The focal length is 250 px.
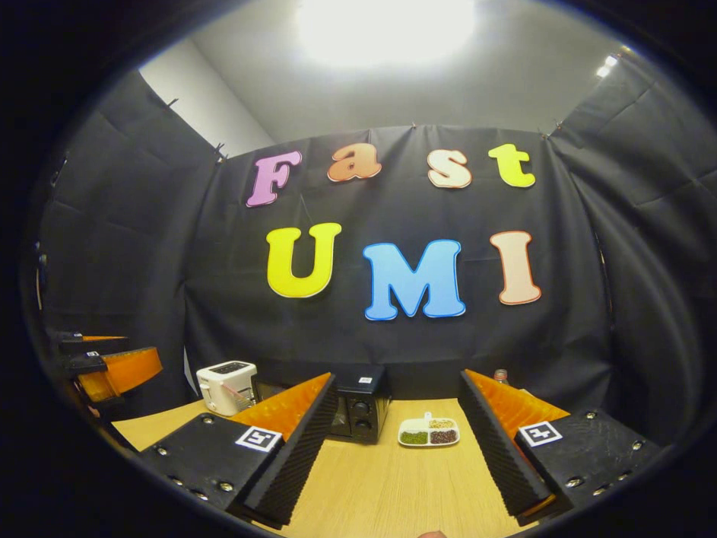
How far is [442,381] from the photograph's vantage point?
2.266ft

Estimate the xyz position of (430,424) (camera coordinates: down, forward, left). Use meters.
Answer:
(0.473, 0.505, -0.176)

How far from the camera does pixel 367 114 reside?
1974 mm

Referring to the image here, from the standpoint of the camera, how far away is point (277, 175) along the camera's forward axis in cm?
105.6

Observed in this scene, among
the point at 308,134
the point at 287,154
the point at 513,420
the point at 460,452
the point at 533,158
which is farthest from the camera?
the point at 308,134

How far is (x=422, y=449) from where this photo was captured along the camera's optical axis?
40.1 cm

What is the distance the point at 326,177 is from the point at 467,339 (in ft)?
2.994

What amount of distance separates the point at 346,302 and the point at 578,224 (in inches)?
38.55

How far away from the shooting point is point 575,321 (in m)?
0.583

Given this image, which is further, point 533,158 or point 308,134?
point 308,134

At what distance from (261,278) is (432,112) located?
2240 mm

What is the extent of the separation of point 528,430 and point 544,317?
32.34 inches

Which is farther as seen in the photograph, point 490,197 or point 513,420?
point 490,197

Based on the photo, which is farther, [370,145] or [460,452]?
[370,145]

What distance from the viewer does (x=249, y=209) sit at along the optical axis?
41.07 inches

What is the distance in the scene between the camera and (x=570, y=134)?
2.039ft

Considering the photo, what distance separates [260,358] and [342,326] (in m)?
0.402

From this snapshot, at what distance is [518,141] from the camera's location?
2.757 ft

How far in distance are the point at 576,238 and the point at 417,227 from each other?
0.645 metres

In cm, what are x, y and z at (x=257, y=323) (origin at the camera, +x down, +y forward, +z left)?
(24.4, 90.1, 41.5)

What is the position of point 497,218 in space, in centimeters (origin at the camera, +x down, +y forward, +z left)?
(-21.9, 77.0, -50.4)

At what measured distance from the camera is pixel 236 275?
96.5cm

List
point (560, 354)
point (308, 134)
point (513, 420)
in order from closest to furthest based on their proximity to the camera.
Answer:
point (513, 420) → point (560, 354) → point (308, 134)
